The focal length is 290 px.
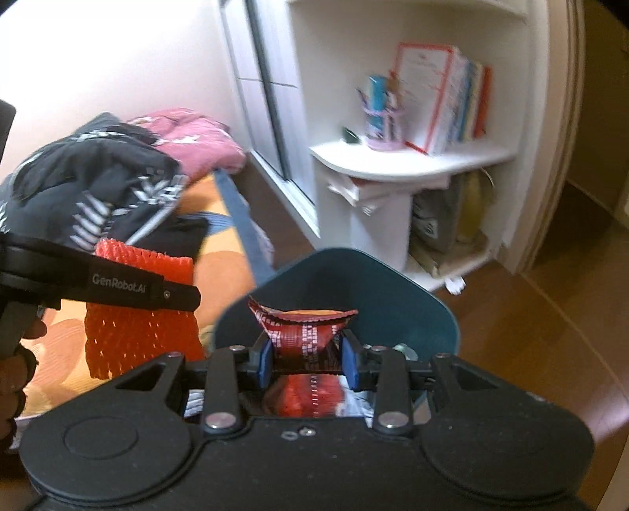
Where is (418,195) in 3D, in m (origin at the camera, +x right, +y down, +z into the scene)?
(0.311, -0.213, 0.789)

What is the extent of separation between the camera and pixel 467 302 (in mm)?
799

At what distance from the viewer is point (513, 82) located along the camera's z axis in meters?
0.508

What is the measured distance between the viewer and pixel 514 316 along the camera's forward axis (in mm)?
728

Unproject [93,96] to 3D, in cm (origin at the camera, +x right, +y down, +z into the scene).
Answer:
(-116.6, -93.2, 104.6)

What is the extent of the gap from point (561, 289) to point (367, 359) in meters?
1.079

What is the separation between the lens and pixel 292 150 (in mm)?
1051

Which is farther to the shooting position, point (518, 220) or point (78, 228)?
point (518, 220)

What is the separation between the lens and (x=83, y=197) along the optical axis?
0.474 m

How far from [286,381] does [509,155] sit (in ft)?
2.505

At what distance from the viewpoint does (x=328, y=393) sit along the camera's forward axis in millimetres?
386

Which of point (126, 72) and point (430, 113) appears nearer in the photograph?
point (430, 113)

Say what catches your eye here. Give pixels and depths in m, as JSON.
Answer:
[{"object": "red snack wrapper", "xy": [305, 332], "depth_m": 0.124}]

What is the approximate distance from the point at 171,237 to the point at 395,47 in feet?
2.310

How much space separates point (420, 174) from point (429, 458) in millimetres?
597

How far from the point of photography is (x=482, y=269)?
0.880 m

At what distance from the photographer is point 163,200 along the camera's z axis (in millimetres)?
505

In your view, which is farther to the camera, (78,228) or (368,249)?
(368,249)
